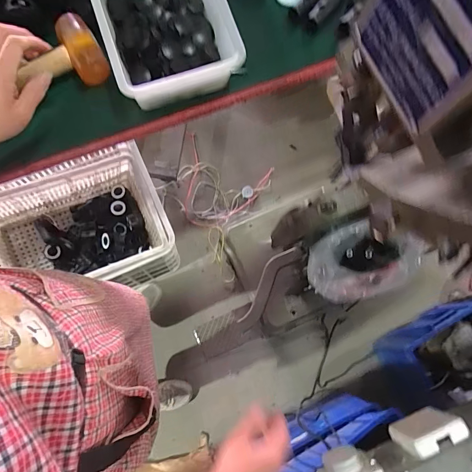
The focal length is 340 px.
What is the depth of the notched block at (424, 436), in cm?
54.7
